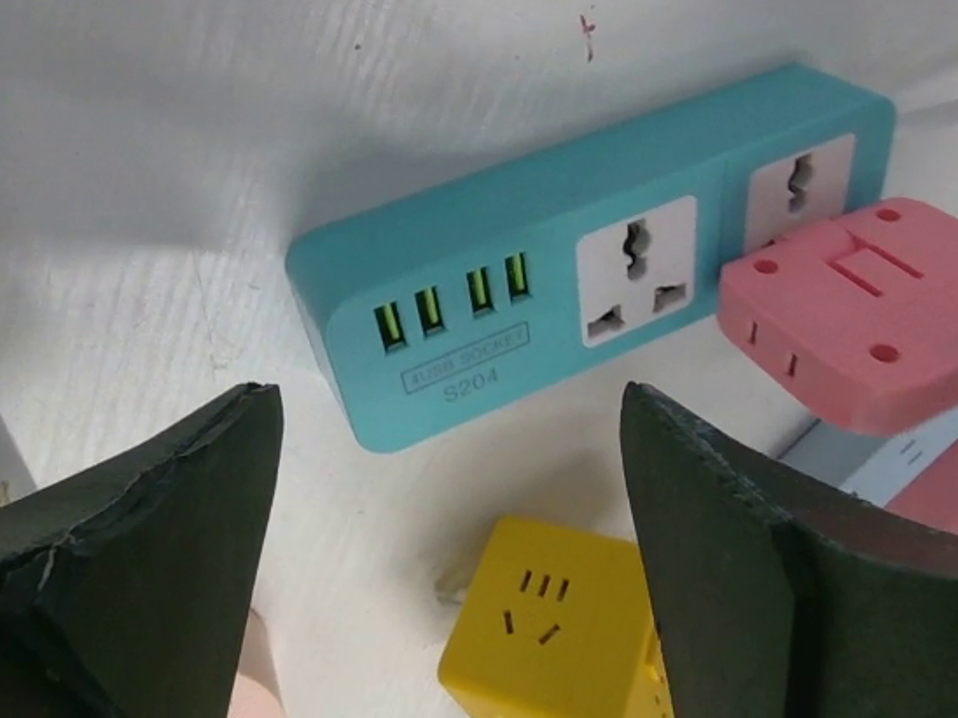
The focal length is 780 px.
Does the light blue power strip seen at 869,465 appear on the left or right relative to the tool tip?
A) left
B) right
B
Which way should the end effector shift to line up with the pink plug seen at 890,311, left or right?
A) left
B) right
B
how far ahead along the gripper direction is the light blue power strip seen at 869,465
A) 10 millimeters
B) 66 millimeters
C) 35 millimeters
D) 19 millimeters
B
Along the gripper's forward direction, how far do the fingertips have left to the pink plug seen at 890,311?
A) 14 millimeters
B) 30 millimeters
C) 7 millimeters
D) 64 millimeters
B
